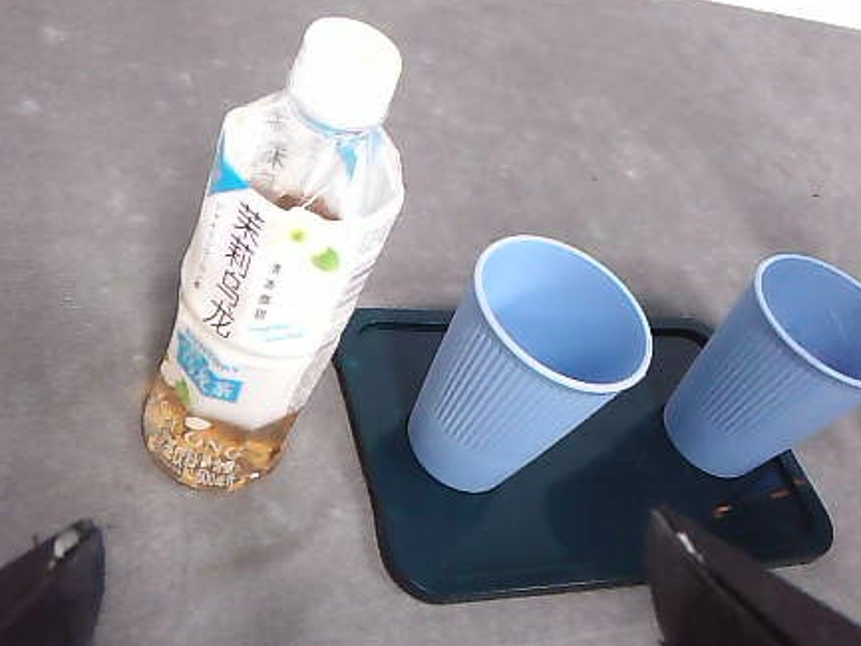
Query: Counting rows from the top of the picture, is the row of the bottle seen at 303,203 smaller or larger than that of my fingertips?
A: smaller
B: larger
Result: A
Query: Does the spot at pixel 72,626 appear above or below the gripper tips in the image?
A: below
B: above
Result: A
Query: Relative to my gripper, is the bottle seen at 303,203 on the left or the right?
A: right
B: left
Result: B
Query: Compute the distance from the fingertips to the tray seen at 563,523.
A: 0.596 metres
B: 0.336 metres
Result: B
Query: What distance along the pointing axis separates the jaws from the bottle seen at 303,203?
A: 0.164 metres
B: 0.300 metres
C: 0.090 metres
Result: A
